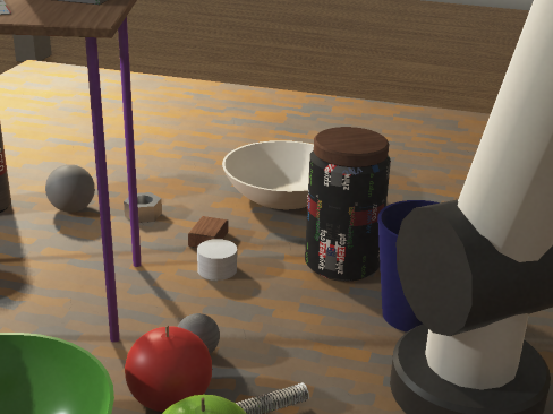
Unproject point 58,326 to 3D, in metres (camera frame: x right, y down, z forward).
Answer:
(-0.206, 0.113, 0.789)

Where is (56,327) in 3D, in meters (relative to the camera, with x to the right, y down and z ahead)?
(-0.208, 0.114, 0.787)

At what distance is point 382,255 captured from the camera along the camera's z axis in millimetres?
776

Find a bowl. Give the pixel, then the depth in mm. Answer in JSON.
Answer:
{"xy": [271, 172], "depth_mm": 1092}

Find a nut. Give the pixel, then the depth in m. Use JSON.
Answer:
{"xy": [146, 207], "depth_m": 0.974}

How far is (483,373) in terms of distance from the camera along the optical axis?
0.656 metres

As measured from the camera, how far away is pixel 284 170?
43.14 inches

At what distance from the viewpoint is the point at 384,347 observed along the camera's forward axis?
0.770m

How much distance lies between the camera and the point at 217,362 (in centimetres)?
74.4

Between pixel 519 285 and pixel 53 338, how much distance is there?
368 millimetres

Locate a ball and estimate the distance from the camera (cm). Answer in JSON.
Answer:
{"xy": [69, 188], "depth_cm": 96.6}

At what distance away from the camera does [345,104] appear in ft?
4.511

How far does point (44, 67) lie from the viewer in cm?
150.1

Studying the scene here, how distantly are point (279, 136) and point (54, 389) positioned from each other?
0.652 m

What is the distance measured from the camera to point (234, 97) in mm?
1387
